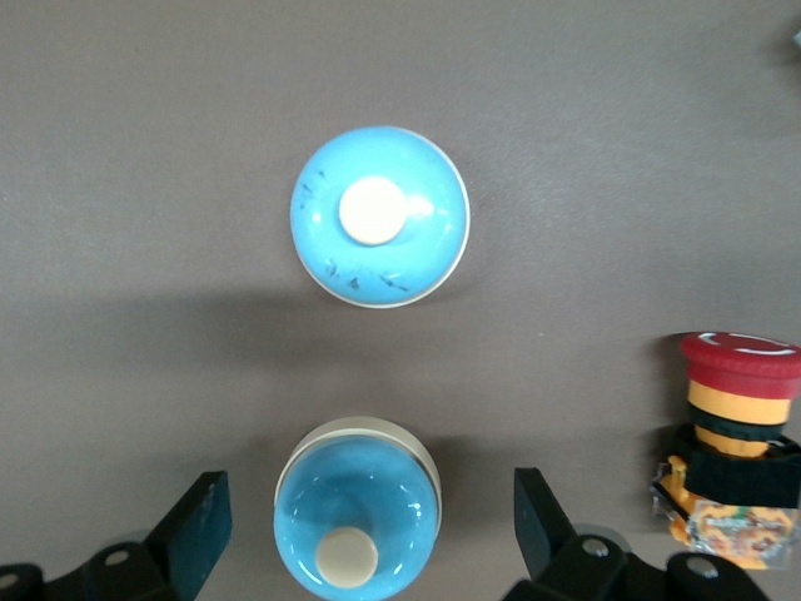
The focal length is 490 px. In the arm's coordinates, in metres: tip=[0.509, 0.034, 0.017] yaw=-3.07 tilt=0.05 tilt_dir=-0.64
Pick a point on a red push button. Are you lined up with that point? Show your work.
Red push button: pixel (736, 427)
Where the gripper would land: (371, 478)
Error right in the image ≈ 0.121 m
Error up in the image ≈ 0.017 m
Image right, in the arm's axes = (cos(yaw), sin(yaw)) = (cos(-3.07), sin(-3.07)) = (-0.997, -0.072)
Image up, in the arm's axes = (-sin(yaw), cos(yaw)) = (0.072, -0.997)
Move = error right · image right + error up · image up = 0.121 · (-0.997, -0.072) + 0.017 · (0.072, -0.997) = (-0.119, -0.026) m
Goal = tip + move = (0.509, 0.034) + (-0.119, -0.026) = (0.390, 0.008) m
Length of the move = √((-0.119)² + (-0.026)²) = 0.122 m
Lined up (within 0.02 m)? 0.122 ≥ 0.02, so no
